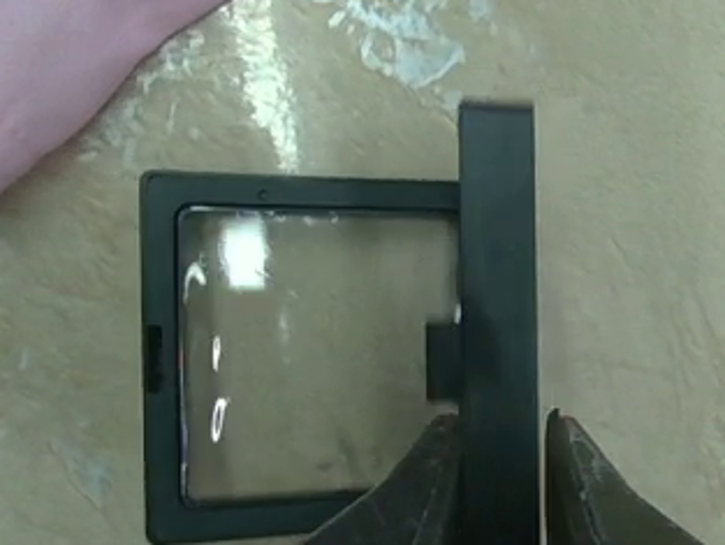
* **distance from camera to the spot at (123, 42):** 17.9 cm
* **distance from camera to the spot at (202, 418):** 19.0 cm
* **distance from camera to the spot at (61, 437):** 18.9 cm
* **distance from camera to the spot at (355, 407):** 19.5 cm
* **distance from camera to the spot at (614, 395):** 20.8 cm
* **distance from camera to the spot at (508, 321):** 11.9 cm
